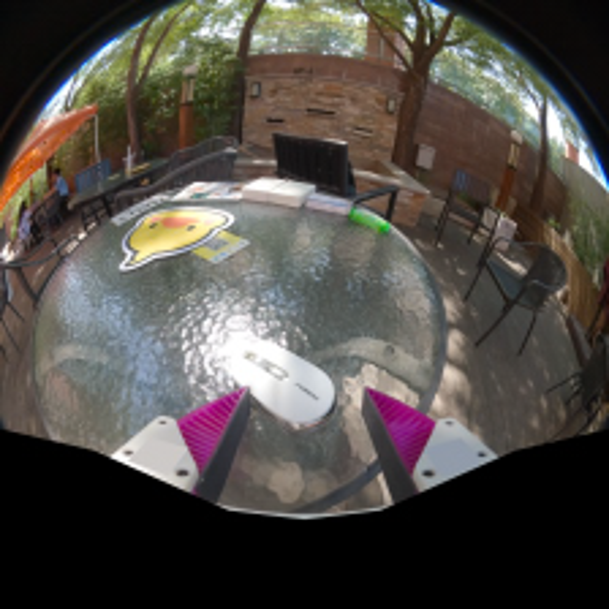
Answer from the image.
Find the depth of pixel 466,324. Use cm. Tell me briefly.
The depth is 137.3 cm.

Which is more close to camera, pixel 373,270 or pixel 463,335? Tell me briefly.
Pixel 373,270 is nearer.

pixel 164,365 further than 30 cm from cam
no

Estimate how far from the lens pixel 403,319 is. Use cm. Tell me briefly.
28.8 cm, roughly.

Distance from camera: which is greater, pixel 145,316 or pixel 188,243? Tell me briefly.
I'd go with pixel 188,243.

how far pixel 466,324 from pixel 145,316
Use cm. Tell me briefly.
I get 174.1 cm.

what is distance between pixel 403,319 and pixel 164,365
Use cm. Tell me briefly.
I'd say 28.4 cm.

Say how far pixel 463,335 is from pixel 373,270. Use cm. Tell me briefly.
Roughly 135.2 cm in a straight line.

